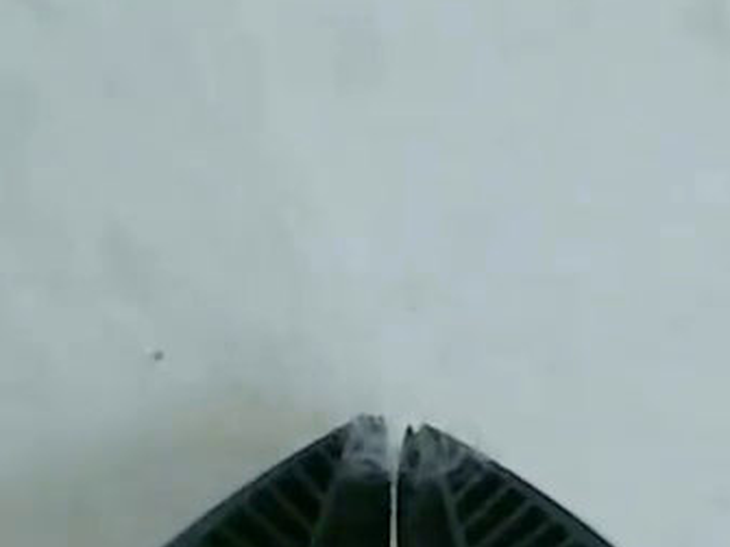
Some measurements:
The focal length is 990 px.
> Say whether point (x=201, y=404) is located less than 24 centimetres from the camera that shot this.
yes
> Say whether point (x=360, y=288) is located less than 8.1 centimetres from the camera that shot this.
no
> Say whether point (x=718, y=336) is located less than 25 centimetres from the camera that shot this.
yes
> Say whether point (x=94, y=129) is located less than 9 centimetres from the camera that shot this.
no
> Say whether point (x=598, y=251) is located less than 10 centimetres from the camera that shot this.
no
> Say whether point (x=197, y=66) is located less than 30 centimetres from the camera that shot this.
yes
